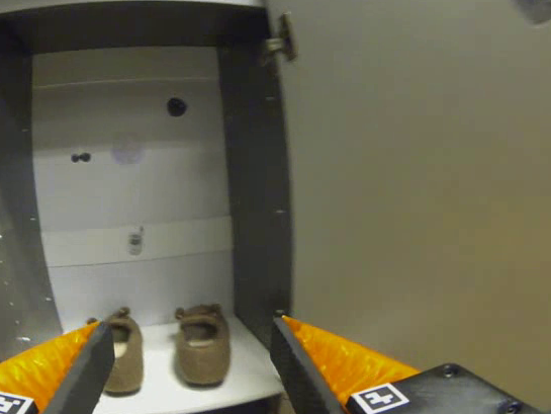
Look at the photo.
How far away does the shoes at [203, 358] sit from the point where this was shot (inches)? The depth is 16 in.
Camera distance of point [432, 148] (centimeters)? Close to 20 cm.
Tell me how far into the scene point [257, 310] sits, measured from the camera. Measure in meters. I'd say 0.51 m.
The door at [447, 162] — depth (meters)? Roughly 0.19 m from the viewpoint.
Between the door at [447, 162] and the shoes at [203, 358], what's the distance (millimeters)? That's roughly 385 mm.
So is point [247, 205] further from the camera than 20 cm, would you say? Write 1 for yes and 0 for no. 1
